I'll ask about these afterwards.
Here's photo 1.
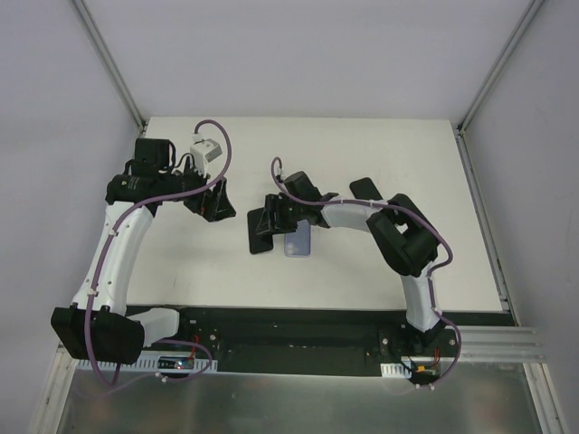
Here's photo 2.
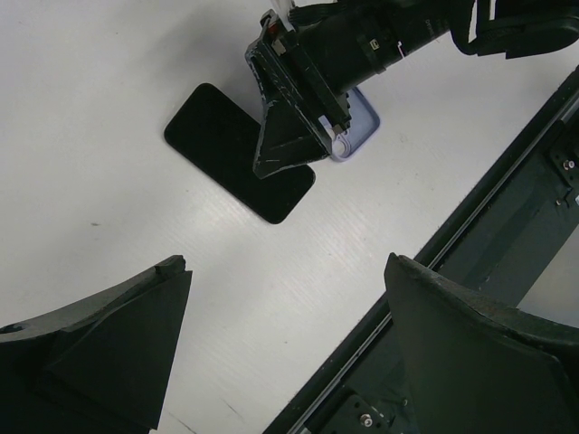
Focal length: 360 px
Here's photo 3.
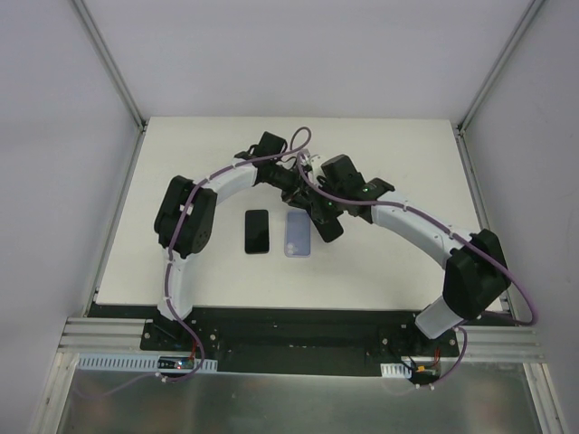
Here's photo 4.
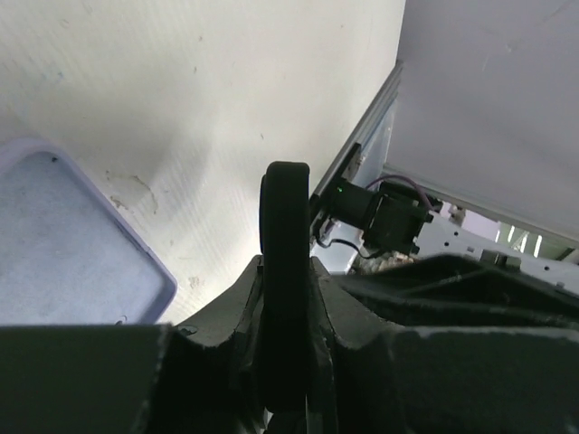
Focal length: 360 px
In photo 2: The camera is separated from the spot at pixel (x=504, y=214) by 47 centimetres.
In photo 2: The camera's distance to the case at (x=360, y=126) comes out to 40 centimetres.
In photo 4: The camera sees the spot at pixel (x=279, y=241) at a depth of 9 centimetres.
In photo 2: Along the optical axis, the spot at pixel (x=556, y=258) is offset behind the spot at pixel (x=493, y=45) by 27 centimetres.
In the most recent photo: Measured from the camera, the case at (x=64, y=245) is 16 centimetres away.
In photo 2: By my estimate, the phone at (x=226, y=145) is 36 centimetres from the camera.
